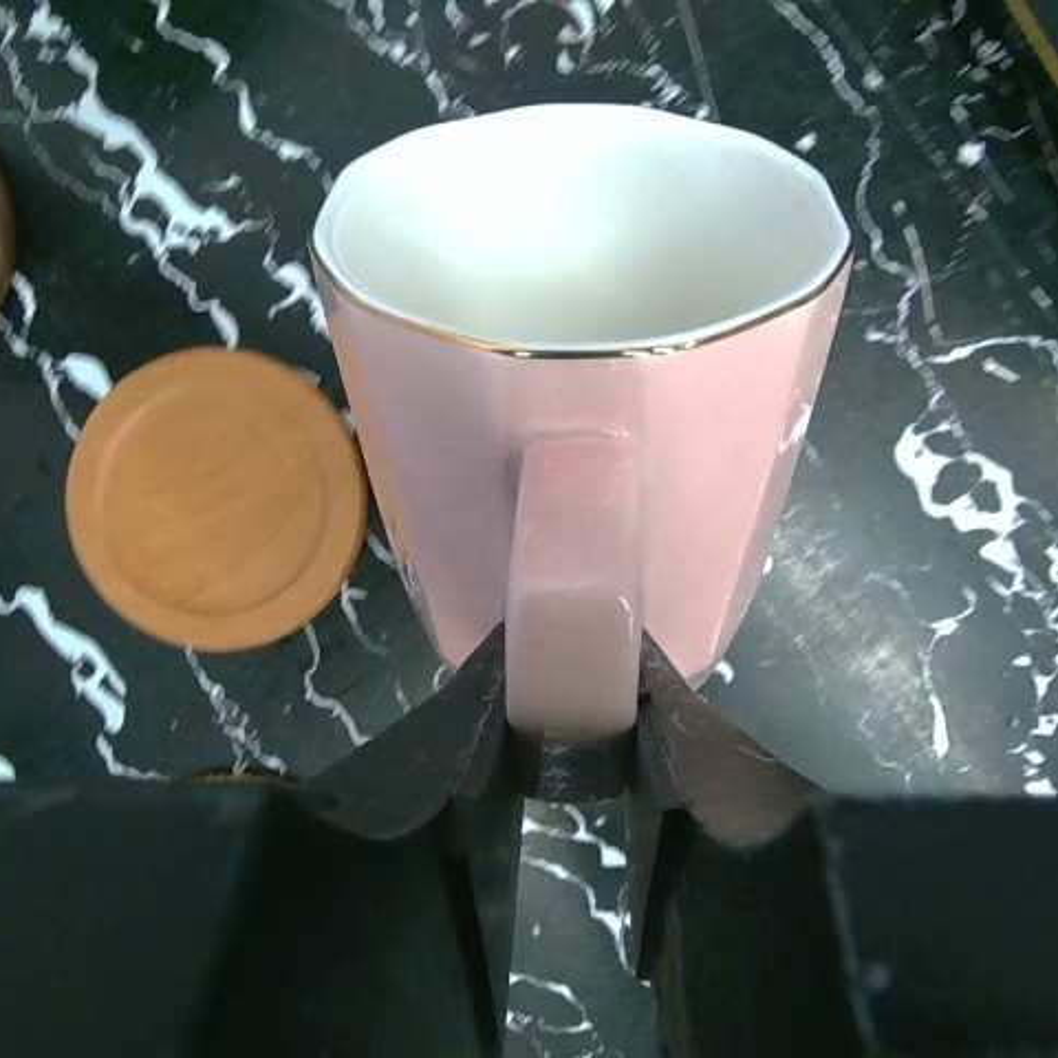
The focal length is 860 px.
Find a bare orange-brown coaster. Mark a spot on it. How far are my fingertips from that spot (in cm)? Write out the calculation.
Where the fingertips would meet: at (571, 648), depth ≈ 14.9 cm
Bare orange-brown coaster: at (217, 497), depth ≈ 25.5 cm
Forward = object depth − fingertip depth = 25.5 − 14.9 = 10.6 cm
Right of the fingertips ≈ -10.7 cm
Down from the fingertips ≈ -3.1 cm
Straight-line distance = √(forward² + right² + down²) = √(10.6² + (-10.7)² + (-3.1)²) = 15.4 cm
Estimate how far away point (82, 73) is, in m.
0.26
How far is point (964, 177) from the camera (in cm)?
25.3
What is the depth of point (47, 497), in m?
0.26
